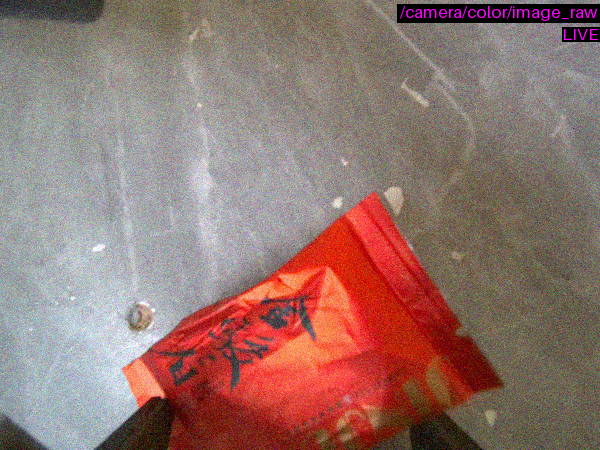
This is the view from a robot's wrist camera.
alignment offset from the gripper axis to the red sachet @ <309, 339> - Right: 0.6 cm, up: 3.2 cm.
